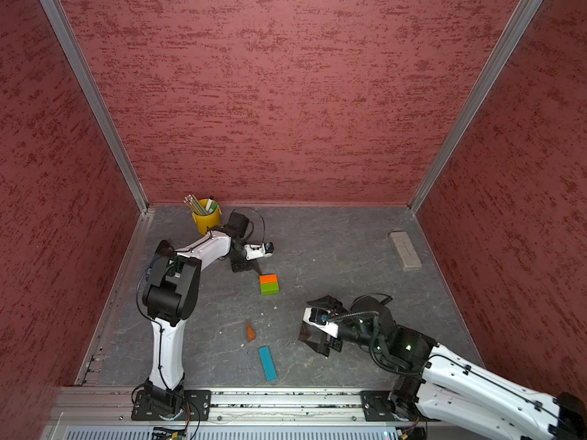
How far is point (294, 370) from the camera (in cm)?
81.6
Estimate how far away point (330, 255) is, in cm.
107.6
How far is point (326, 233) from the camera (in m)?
1.144
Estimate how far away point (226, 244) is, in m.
0.731
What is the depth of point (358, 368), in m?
0.822
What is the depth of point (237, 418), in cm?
73.7
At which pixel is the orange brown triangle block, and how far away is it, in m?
(251, 334), 0.853 m
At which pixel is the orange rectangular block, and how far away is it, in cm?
(267, 278), 97.7 cm
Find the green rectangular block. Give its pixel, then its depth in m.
(266, 289), 0.943 m
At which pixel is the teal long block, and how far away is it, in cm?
(265, 354), 83.4 cm
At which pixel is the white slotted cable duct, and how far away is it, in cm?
(141, 435), 71.6 cm
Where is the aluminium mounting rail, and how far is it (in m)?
(226, 406), 0.766 m
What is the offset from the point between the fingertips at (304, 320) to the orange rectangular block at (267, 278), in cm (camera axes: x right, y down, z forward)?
-9.7, -7.2, 23.8
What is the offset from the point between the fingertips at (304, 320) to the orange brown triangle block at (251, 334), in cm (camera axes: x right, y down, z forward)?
-14.3, 7.8, 11.4
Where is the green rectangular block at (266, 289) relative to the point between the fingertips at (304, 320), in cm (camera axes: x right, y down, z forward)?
-9.9, -4.0, 20.3
